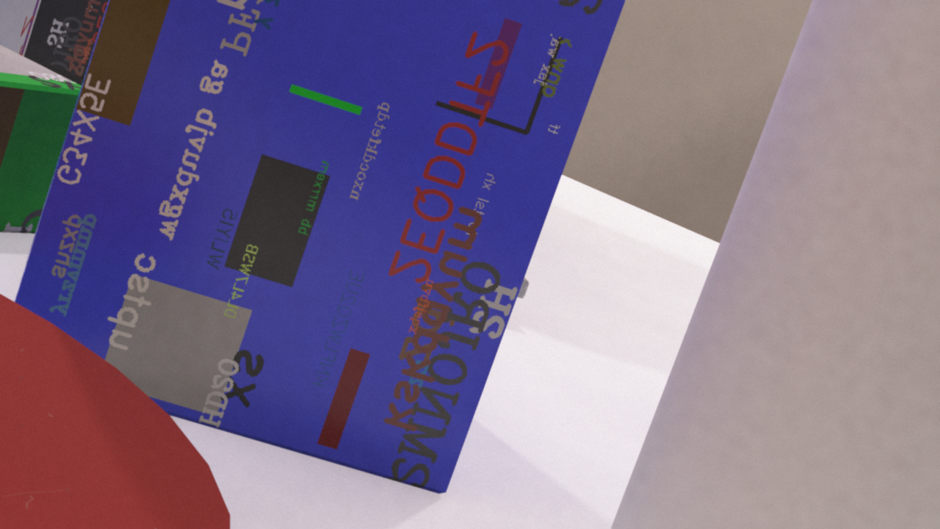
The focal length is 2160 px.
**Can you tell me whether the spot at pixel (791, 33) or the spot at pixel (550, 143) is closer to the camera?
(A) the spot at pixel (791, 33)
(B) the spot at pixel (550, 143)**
(B) the spot at pixel (550, 143)

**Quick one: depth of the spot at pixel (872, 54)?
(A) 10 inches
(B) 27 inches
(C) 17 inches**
(A) 10 inches

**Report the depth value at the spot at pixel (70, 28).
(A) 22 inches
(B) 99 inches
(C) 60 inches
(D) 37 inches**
(A) 22 inches

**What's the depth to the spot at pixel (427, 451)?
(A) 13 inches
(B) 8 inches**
(A) 13 inches

